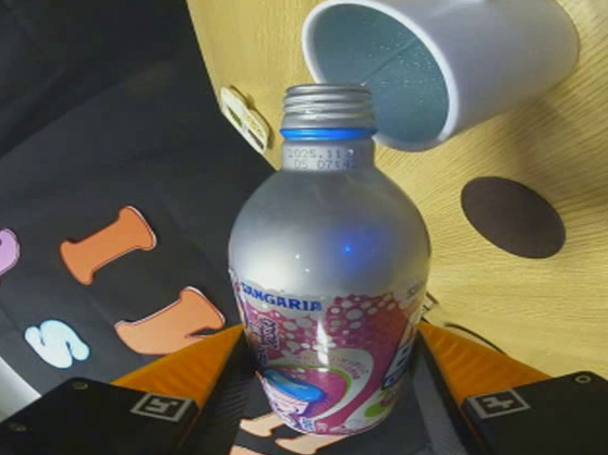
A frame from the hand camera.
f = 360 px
Query: When a scanner sweeps this picture from top to bottom, does it reach the bottle at pixel (x=327, y=241) earlier than the white cup?
Result: no
Query: When swapping the bottle at pixel (x=327, y=241) and the white cup, which object travels toward the right of the frame: the white cup or the bottle at pixel (x=327, y=241)?
Result: the bottle
Query: Which direction, as seen by the camera, would carry the white cup toward the bottle at pixel (x=327, y=241) rather than away from it: right or left?
Result: left
Query: If the photo were flipped upside down, which of the white cup or the bottle at pixel (x=327, y=241) would end up nearer the top edge?
Result: the bottle
